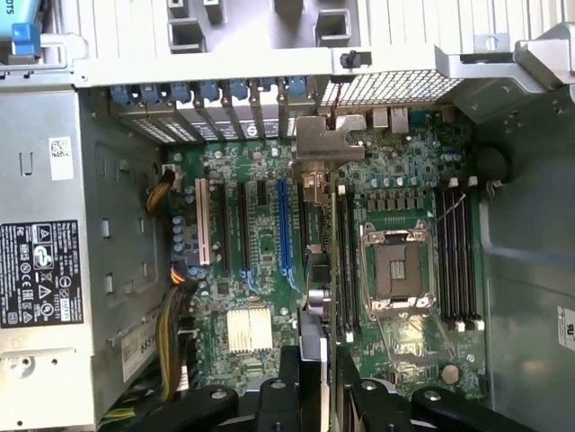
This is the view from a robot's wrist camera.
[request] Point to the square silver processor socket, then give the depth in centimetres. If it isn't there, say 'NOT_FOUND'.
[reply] 396,269, 37 cm
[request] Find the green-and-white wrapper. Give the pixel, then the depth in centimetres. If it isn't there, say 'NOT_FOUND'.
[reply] NOT_FOUND
